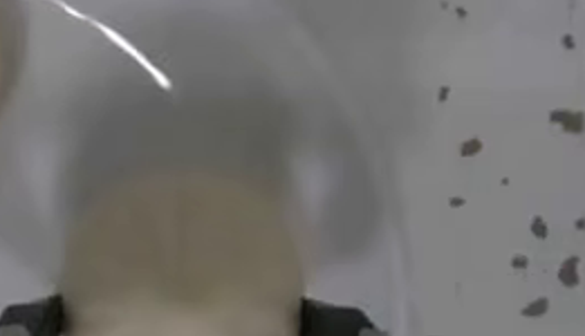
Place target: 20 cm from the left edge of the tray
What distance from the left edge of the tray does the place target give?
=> 20 cm
the depth at the spot near (182, 276)? Measure in mm. No need to be exact. Leave out the unit.
=> 224
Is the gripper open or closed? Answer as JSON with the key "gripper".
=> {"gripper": "open"}
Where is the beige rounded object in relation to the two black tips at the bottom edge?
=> The beige rounded object is between the two black tips.
The surface at (144, 325) to the spot near (182, 276), how far? Measure in mm. No need to be exact. Leave out the unit.
=> 19
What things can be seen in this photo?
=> There is a blurry beige rounded object, two black tips at the bottom edge, a clear or shiny curved shape, and a pale surface with dark specks.
Does the camera see the surface at (438, 267) from a shorter distance than the surface at (39, 245)?
=> nope
